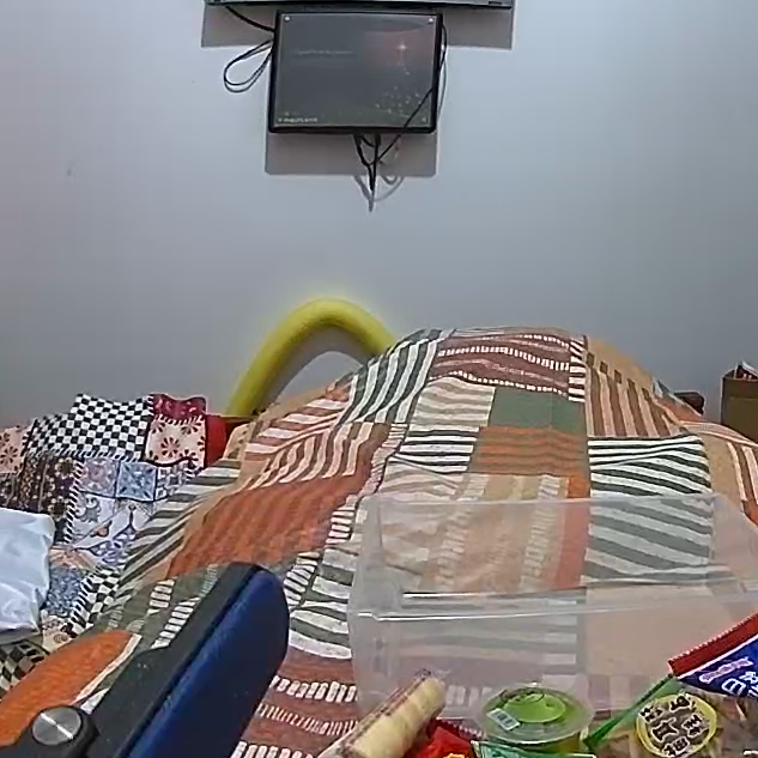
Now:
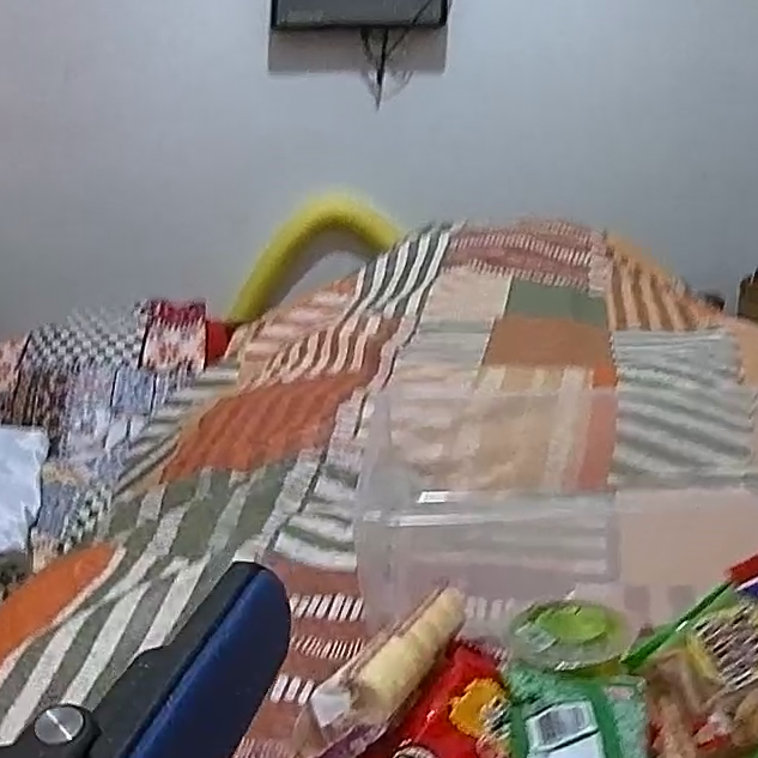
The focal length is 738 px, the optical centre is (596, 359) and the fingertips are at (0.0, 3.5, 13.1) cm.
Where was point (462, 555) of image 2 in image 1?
[445, 648]
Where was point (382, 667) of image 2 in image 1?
[373, 740]
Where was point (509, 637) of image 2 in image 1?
[482, 719]
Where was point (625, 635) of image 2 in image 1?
[581, 717]
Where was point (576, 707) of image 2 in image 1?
out of view
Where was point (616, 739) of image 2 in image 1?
out of view
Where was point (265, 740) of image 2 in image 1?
out of view
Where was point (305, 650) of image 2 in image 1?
[306, 728]
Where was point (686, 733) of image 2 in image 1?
out of view
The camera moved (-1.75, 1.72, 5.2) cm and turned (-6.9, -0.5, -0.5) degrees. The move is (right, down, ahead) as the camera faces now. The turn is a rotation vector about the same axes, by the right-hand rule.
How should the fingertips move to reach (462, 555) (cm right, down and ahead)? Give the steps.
In image 1: (445, 648)
Lens distortion: too large to triangulate
Depth: about 32.1 cm
Right of the camera: about -6.0 cm
Down from the camera: about 8.9 cm
From the fingertips = (right, down, depth) - fingertips = (-6.0, 8.9, 32.1) - (0.0, 3.5, 13.1) = (-6.0, 5.4, 19.0) cm
If I closed now, would that point be between the fingertips? no
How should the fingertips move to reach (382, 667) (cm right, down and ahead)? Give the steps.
In image 1: (373, 740)
Lens distortion: too large to triangulate
Depth: about 22.8 cm
Right of the camera: about -7.3 cm
Down from the camera: about 10.5 cm
From the fingertips = (right, down, depth) - fingertips = (-7.3, 10.5, 22.8) - (0.0, 3.5, 13.1) = (-7.3, 7.0, 9.7) cm
If I closed now, would that point be between the fingertips? no
